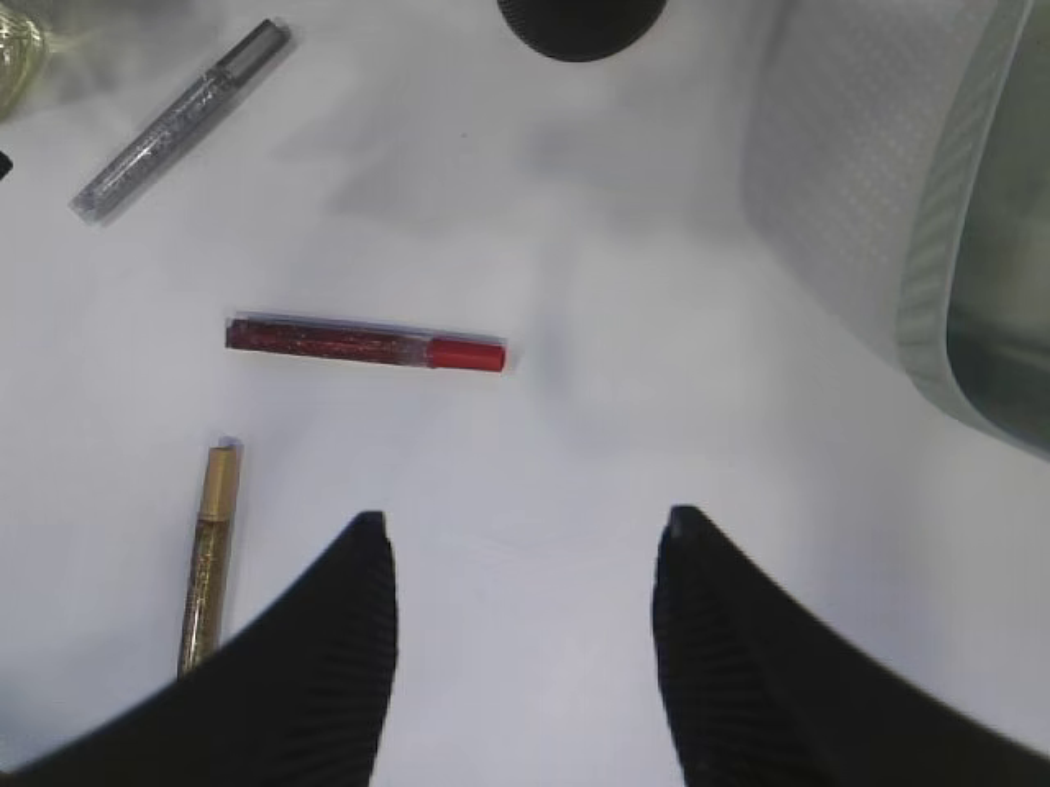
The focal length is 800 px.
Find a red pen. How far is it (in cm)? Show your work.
Position in the image: (365, 343)
Endpoints: (227, 328), (508, 357)
Span in the image = √((508 - 227)² + (357 - 328)²) = 282 px
Physical span ≈ 12.9 cm
Distance = focal length · physical span / span in the image = 800 · 12.9 / 282 = 36.6 cm
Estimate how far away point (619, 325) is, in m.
0.351
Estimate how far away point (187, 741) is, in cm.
6.5
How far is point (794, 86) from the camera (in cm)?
34.2
